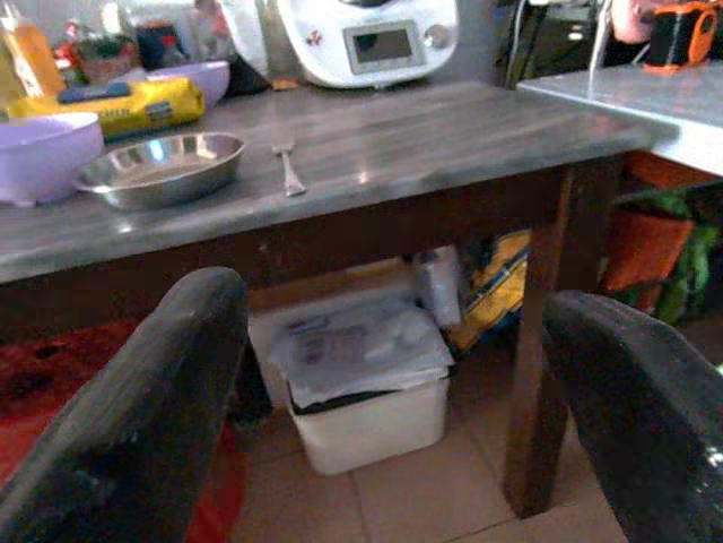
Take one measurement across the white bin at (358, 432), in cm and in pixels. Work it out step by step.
Physical size ≈ 30.2 cm
Edges: (304, 443), (446, 415)
Size in the image = √((446 − 304)² + (443 − 415)²) = 145 px
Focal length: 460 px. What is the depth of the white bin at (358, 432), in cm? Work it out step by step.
Distance = focal length × physical size / size in the image = 460 × 30.2 / 145 = 95.8 cm
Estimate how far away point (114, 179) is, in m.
0.462
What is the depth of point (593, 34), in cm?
77.4
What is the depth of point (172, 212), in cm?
40.7
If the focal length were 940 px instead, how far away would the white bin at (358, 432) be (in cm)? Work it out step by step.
Distance = focal length × physical size / size in the image = 940 × 30.2 / 145 = 195.8 cm
